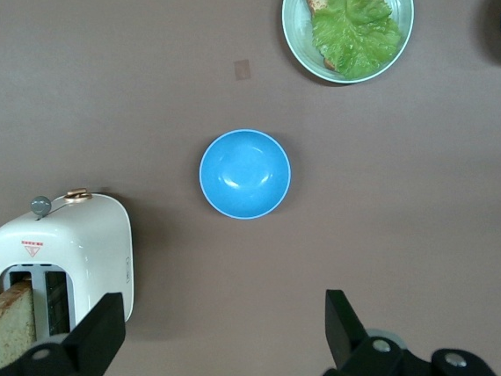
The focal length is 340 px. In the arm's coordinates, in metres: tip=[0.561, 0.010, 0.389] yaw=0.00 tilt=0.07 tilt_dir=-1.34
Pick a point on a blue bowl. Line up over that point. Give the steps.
Blue bowl: at (243, 174)
Spot straight below the gripper: (237, 170)
Offset right in the image ≈ 0.010 m
Offset up in the image ≈ -0.007 m
Image right, in the arm's axes = (cos(yaw), sin(yaw)) = (cos(0.00), sin(0.00)) = (1.000, 0.000)
Image up, in the arm's axes = (-sin(yaw), cos(yaw)) = (0.000, 1.000)
Move = offset right × image right + offset up × image up = 0.010 × (1.000, 0.000) + (-0.007) × (0.000, 1.000) = (0.010, -0.007) m
Target = tip + move = (0.561, 0.010) + (0.010, -0.007) = (0.571, 0.003) m
Length of the move = √(0.010² + (-0.007)²) = 0.012 m
Already lined up (within 0.02 m)? 0.012 < 0.02, so yes
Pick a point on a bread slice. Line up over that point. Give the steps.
Bread slice: at (2, 336)
Spot straight below the gripper: (237, 170)
Offset right in the image ≈ -0.262 m
Offset up in the image ≈ -0.147 m
Image right, in the arm's axes = (cos(yaw), sin(yaw)) = (cos(0.00), sin(0.00)) = (1.000, 0.000)
Image up, in the arm's axes = (-sin(yaw), cos(yaw)) = (0.000, 1.000)
Move = offset right × image right + offset up × image up = -0.262 × (1.000, 0.000) + (-0.147) × (0.000, 1.000) = (-0.262, -0.147) m
Target = tip + move = (0.561, 0.010) + (-0.262, -0.147) = (0.299, -0.137) m
Length of the move = √((-0.262)² + (-0.147)²) = 0.300 m
Already lined up (within 0.02 m)? 0.300 ≥ 0.02, so no
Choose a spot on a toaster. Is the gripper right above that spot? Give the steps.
Toaster: at (70, 246)
Spot straight below the gripper: (237, 170)
Offset right in the image ≈ -0.201 m
Offset up in the image ≈ -0.064 m
Image right, in the arm's axes = (cos(yaw), sin(yaw)) = (cos(0.00), sin(0.00)) = (1.000, 0.000)
Image up, in the arm's axes = (-sin(yaw), cos(yaw)) = (0.000, 1.000)
Move = offset right × image right + offset up × image up = -0.201 × (1.000, 0.000) + (-0.064) × (0.000, 1.000) = (-0.201, -0.064) m
Target = tip + move = (0.561, 0.010) + (-0.201, -0.064) = (0.360, -0.054) m
Length of the move = √((-0.201)² + (-0.064)²) = 0.211 m
Lined up (within 0.02 m)? 0.211 ≥ 0.02, so no
